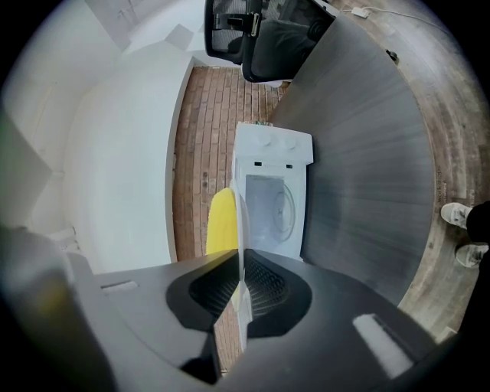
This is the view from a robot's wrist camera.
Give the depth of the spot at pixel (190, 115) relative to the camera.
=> about 73.9cm
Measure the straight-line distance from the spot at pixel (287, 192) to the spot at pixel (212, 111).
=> about 83.5cm
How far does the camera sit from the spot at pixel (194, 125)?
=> about 74.9cm
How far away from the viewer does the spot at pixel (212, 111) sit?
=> about 75.9cm
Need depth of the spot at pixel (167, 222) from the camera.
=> about 65.1cm
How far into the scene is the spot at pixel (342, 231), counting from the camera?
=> about 23.0cm
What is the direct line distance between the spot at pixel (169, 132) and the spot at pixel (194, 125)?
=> about 21.1cm
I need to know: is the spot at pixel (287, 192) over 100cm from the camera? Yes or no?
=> no
